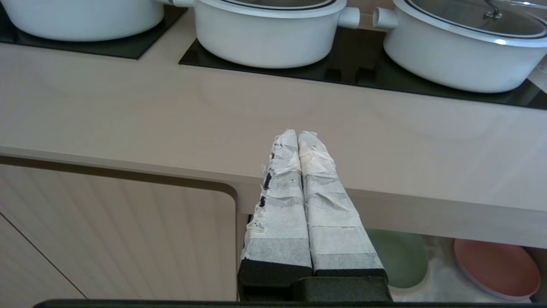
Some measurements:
Input: Which one is deeper in the image, pixel (61, 200) or pixel (358, 81)?
Output: pixel (358, 81)
Input: What's the distance between pixel (540, 111) and pixel (138, 20)?
Output: 32.0 inches
Input: Hey, which is nearer the camera, pixel (478, 155) or pixel (360, 66)?
Output: pixel (478, 155)
Input: Please report the distance between the lens and pixel (138, 20).
Output: 22.0 inches
Input: How far does pixel (87, 252) lie from the point of view of this shot?
Output: 19.8 inches
Input: Please determine how far apart pixel (87, 252) and pixel (478, 155) are.
Output: 26.9 inches
Input: Tell me the distance between the camera and pixel (540, 111).
Output: 20.3 inches
Input: Measure pixel (360, 66) to pixel (61, 200), straight line.
Output: 22.9 inches
